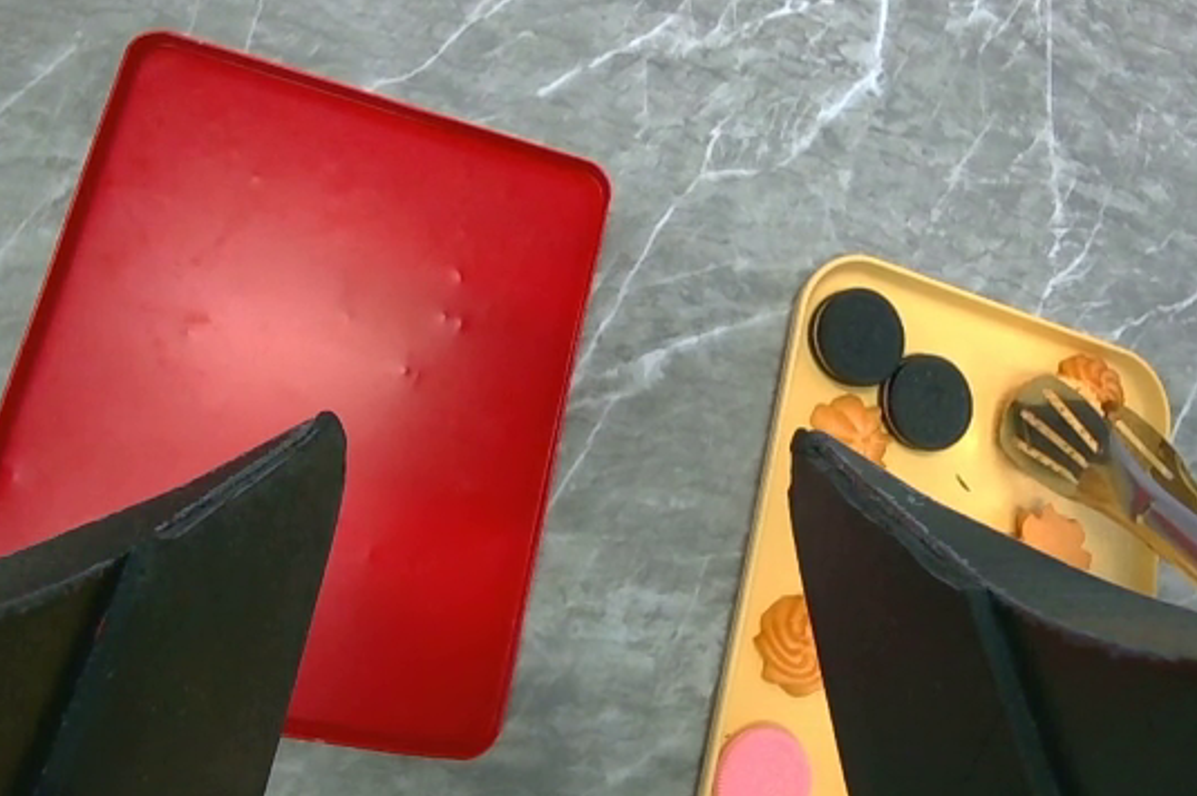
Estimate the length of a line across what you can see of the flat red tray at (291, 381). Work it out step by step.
Actual span ≈ 20.4 cm
Edges: (30, 322), (549, 482)
Span in pixels = sqrt((549 - 30)^2 + (482 - 322)^2) = 543 px
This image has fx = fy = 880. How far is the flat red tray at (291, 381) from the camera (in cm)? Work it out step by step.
Distance = focal length * actual span / span in pixels = 880 * 20.4 / 543 = 33.1 cm
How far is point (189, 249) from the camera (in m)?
0.338
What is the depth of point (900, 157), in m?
0.442
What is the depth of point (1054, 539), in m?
0.416
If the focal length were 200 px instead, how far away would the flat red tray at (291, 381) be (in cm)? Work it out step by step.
Distance = focal length * actual span / span in pixels = 200 * 20.4 / 543 = 7.5 cm
